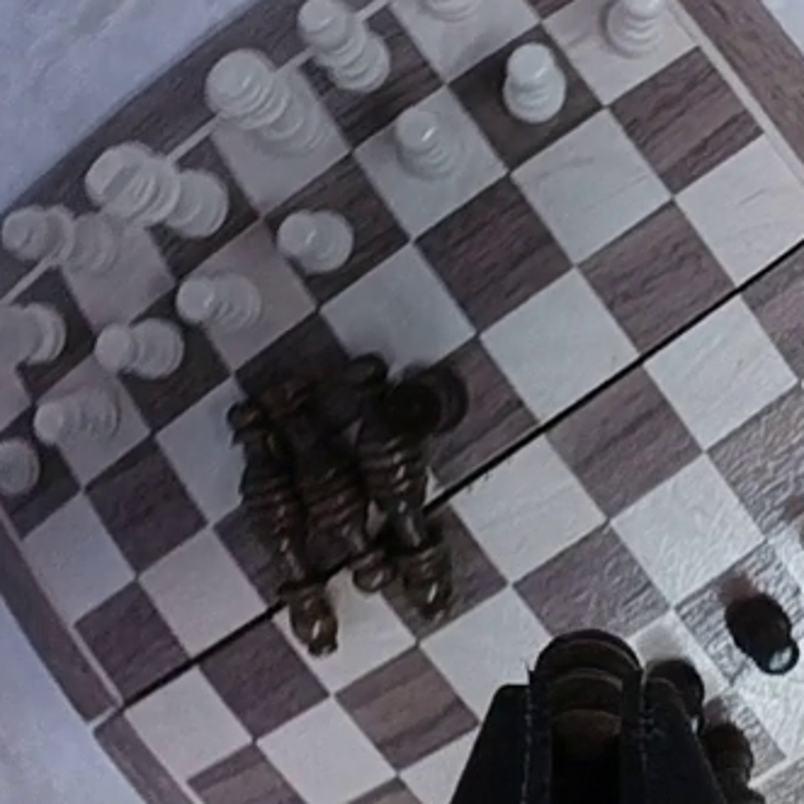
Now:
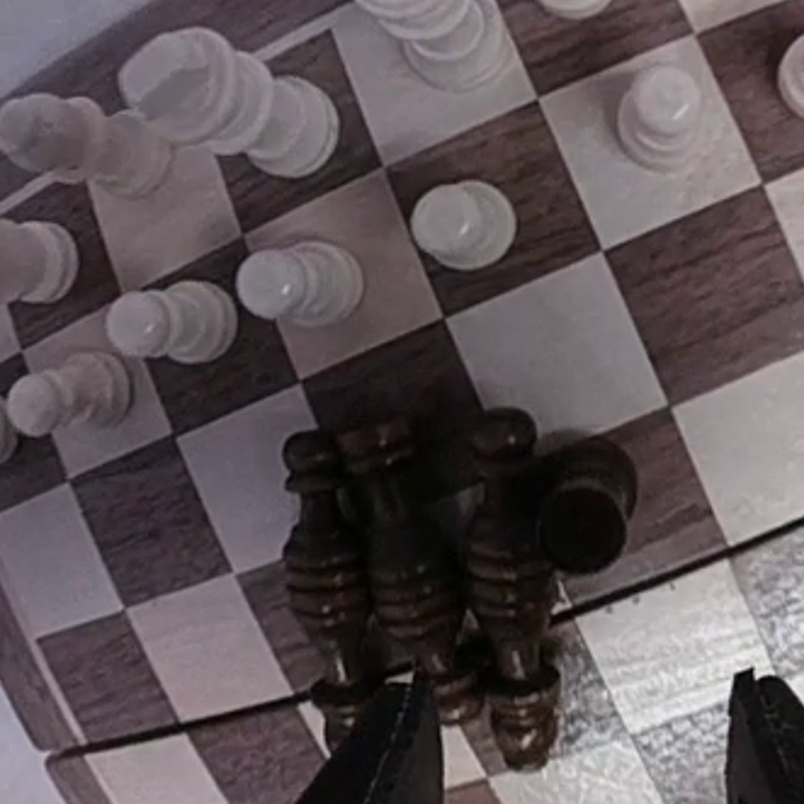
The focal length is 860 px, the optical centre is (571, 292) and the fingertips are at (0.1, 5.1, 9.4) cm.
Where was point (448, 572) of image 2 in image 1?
[349, 472]
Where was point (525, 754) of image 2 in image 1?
[434, 604]
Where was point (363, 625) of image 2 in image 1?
[303, 530]
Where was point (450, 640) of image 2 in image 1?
[361, 525]
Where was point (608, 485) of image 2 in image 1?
[435, 384]
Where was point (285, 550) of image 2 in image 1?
[241, 492]
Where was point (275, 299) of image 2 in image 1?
[202, 309]
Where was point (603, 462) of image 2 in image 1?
[435, 375]
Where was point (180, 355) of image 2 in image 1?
[148, 370]
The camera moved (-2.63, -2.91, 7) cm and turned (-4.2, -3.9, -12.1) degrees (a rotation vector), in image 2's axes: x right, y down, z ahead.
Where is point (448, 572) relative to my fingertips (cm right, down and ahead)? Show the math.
Same point in image 1: (349, 472)
Lens distortion: small
Corrected for the turn = (349, 472) rotated by (4.2, 3.9, 12.1) degrees = (387, 362)
Shift in y = 362 - 572 = -210 px
Pixels from centre = 362 - 292 = 70 px
Depth = (focal length * move down - pixels from centre * move ahead) / shift = (860 * (-2.91) - 70 * 7) / (-210) = (-2502.6 - 490) / (-210) = -2992.6 / (-210) = 14.3 cm
Right of the camera: about -2.1 cm
Down from the camera: about 4.8 cm
Offset = (right, down, depth) - fingertips = (-2.1, 4.8, 14.3) - (0.1, 5.1, 9.4) = (-2.2, -0.3, 4.9) cm
Between the fingers? no
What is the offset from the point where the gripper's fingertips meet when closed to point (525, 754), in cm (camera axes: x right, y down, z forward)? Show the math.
Same point in image 1: (434, 604)
Lens distortion: too large to triangulate
Depth by eye: about 14.2 cm
Right of the camera: about -0.8 cm
Down from the camera: about 8.5 cm
Offset = (right, down, depth) - fingertips = (-0.8, 8.5, 14.2) - (0.1, 5.1, 9.4) = (-0.9, 3.4, 4.8) cm
Between the fingers? no
